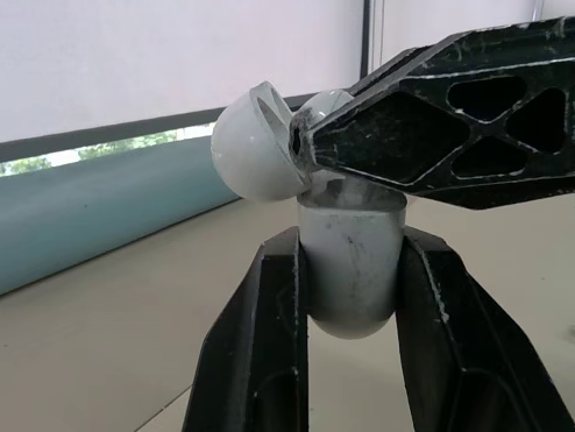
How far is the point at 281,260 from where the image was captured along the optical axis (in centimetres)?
7.7

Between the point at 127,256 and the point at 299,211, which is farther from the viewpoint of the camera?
the point at 127,256

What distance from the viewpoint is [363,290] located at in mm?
81

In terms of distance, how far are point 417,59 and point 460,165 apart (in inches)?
0.68

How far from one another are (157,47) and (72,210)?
0.53m

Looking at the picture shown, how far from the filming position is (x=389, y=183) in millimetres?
71

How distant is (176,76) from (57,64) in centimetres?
21.5

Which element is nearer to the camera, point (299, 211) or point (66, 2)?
point (299, 211)

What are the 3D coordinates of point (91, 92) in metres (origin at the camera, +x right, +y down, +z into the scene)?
(-0.320, -0.202, 0.757)

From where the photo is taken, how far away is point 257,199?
0.08 metres

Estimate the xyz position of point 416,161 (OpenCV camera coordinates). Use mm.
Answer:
(19, -8, 68)

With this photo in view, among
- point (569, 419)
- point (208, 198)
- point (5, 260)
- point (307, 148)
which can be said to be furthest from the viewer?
point (208, 198)

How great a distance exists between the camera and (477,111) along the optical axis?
65 mm

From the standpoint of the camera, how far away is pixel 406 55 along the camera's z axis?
0.07m

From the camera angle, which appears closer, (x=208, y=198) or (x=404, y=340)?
(x=404, y=340)

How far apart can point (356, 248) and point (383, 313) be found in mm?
16

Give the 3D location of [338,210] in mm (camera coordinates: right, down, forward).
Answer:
(9, -1, 77)

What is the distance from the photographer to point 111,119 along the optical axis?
79.0 centimetres

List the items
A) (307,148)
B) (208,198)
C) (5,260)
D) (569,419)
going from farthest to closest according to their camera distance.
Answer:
1. (208,198)
2. (5,260)
3. (307,148)
4. (569,419)

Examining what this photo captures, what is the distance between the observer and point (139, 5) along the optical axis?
78.9 cm

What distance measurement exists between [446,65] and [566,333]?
278 millimetres

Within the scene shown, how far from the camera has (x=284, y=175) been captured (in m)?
0.08

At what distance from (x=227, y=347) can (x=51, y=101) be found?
2.506ft
